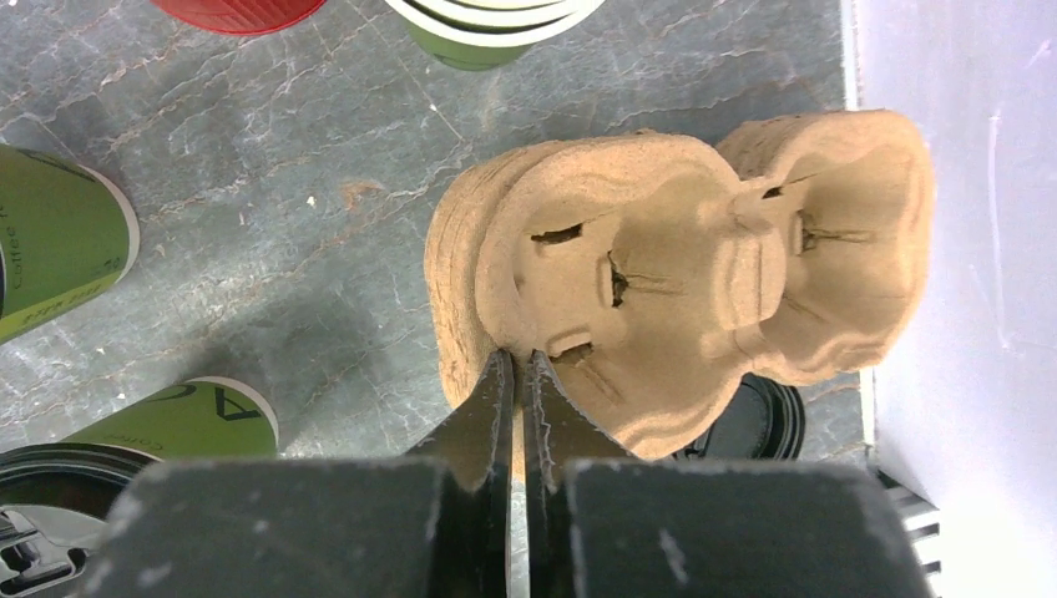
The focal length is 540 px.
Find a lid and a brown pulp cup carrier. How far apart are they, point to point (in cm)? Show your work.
Lid: at (64, 479), depth ≈ 15.4 cm
Brown pulp cup carrier: at (666, 258), depth ≈ 19.8 cm
Gap in the image plane ≈ 19.6 cm
Depth gap = 19.8 - 15.4 = 4.4 cm
Distance = √(gap in the image plane² + depth gap²) = √(19.6² + 4.4²) = 20.1 cm
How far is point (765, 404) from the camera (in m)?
0.295
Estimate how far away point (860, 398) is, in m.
0.327
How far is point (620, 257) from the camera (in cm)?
21.2
